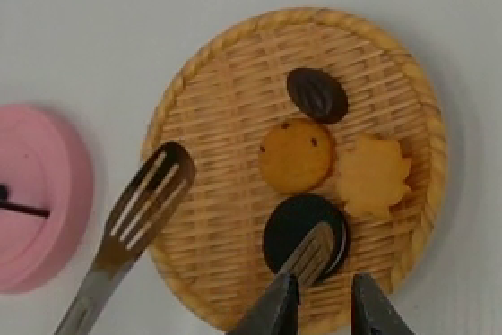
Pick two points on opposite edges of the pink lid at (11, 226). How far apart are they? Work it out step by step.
True span ≈ 12.0 cm
Endpoints: (11, 106), (11, 292)
Span in pixels = 292 − 106 = 186 px
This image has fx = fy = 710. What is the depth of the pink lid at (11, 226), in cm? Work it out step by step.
Depth = focal length × true span / span in pixels = 710 × 12.0 / 186 = 45.8 cm
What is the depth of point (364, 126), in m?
0.367
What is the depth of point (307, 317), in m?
0.352
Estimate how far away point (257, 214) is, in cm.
38.3
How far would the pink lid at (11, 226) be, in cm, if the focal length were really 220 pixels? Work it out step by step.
Depth = focal length × true span / span in pixels = 220 × 12.0 / 186 = 14.2 cm
